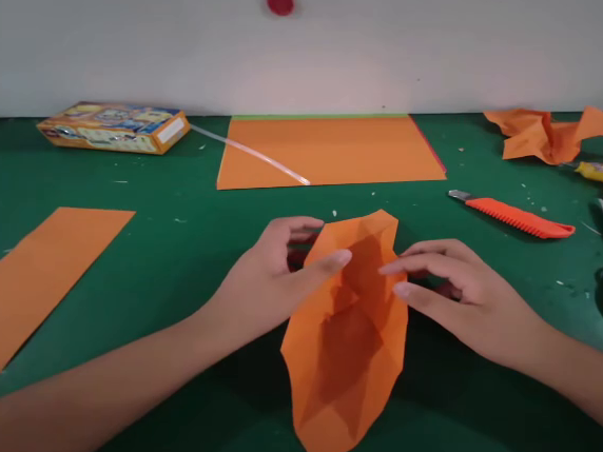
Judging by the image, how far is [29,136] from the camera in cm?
55.2

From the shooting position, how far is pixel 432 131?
1.668ft

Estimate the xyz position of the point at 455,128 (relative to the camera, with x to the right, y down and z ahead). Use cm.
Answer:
(25.2, -21.2, 51.0)

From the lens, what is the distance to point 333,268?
25.6cm

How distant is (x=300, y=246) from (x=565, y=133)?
0.479 meters

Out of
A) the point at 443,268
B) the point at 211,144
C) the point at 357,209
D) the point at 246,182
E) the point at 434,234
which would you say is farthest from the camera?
the point at 211,144

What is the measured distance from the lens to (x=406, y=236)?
0.355 meters

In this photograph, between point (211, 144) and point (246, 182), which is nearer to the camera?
point (246, 182)

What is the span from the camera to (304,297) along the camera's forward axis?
0.814 feet

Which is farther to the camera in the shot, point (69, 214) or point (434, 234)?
point (69, 214)

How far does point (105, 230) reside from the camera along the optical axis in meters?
0.401

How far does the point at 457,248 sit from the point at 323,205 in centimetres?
18.1

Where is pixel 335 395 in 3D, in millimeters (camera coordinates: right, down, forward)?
(26, 165, 250)

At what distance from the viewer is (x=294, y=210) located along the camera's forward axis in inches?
15.89

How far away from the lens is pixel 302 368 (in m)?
0.253

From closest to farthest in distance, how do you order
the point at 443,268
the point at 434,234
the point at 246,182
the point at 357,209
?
the point at 443,268
the point at 434,234
the point at 357,209
the point at 246,182

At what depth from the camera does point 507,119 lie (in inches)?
20.00

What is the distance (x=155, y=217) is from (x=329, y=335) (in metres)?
0.256

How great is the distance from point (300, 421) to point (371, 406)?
1.99 inches

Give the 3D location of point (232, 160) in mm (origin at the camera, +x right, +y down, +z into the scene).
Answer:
(-89, -118, 475)

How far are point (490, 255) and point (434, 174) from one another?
17.1 centimetres

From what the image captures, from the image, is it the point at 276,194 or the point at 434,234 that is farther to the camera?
the point at 276,194

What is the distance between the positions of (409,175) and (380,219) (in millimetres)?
117
